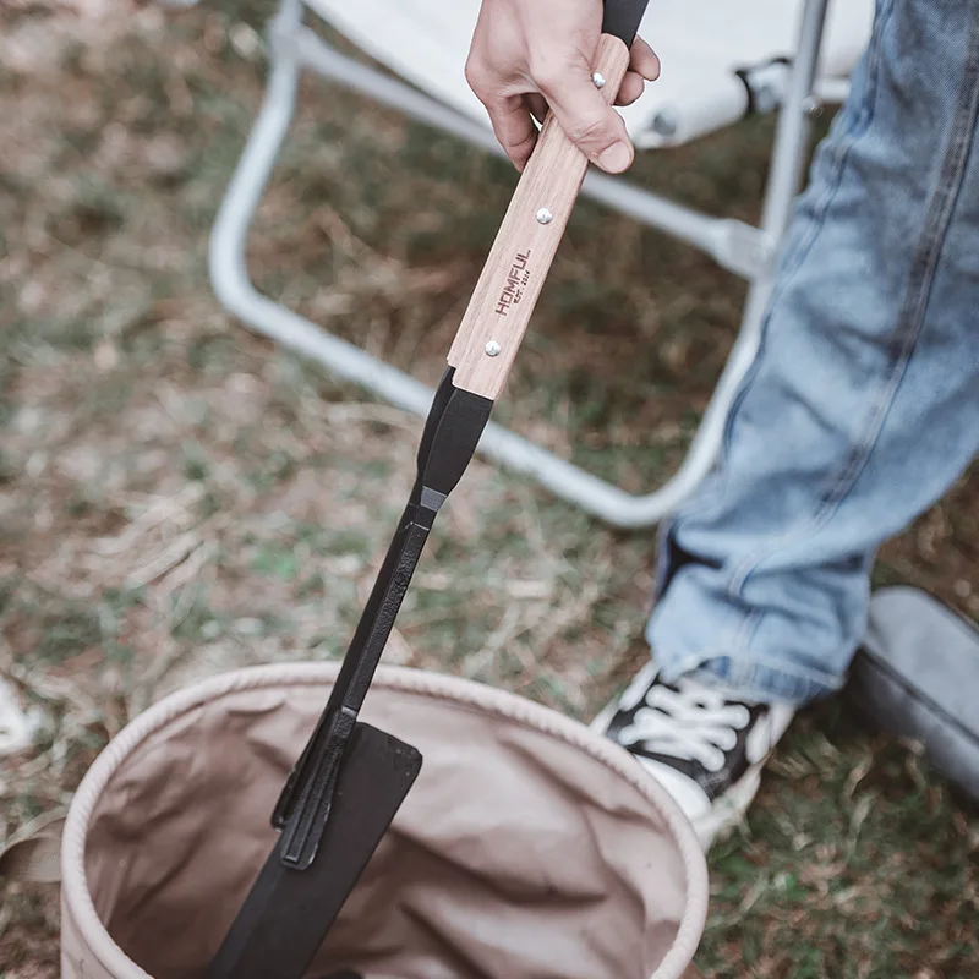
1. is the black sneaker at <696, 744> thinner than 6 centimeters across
No
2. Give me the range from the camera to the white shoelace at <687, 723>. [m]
Approximately 1.449 meters
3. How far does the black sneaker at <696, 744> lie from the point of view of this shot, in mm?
Approximately 1431 millimeters
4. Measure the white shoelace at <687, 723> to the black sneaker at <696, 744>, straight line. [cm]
Approximately 2.3 centimeters
